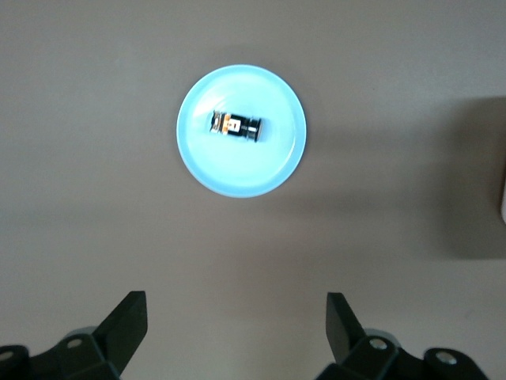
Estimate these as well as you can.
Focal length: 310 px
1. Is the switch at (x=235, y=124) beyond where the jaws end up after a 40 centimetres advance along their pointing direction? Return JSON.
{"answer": false}
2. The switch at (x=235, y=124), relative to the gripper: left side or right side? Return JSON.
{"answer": "left"}
